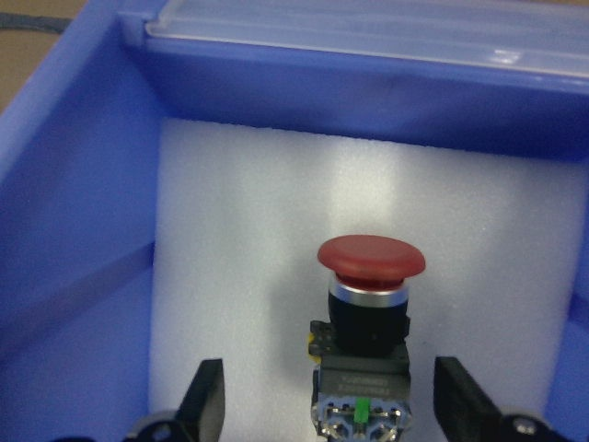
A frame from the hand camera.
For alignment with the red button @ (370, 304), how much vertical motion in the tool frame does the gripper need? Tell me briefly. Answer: Jog 1.2 inches up.
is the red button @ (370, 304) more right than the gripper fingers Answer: Yes
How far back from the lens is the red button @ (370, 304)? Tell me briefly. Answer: Looks like 5.8 inches.
